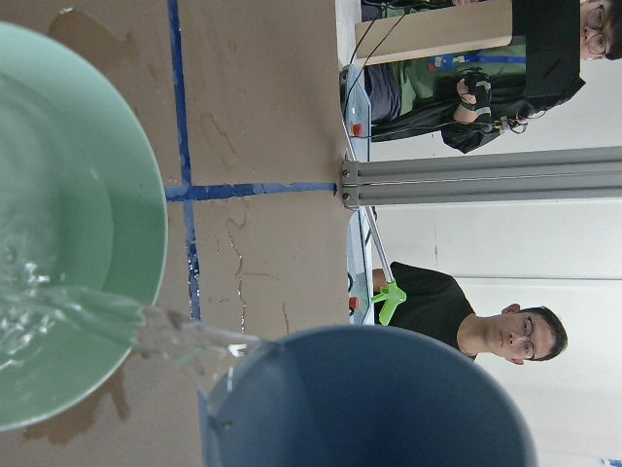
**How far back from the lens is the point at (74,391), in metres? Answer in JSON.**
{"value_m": 0.152}

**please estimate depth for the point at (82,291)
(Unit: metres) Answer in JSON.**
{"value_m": 0.186}

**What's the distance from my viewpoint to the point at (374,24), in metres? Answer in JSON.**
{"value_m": 1.208}

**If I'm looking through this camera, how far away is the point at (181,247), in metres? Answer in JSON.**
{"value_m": 0.283}

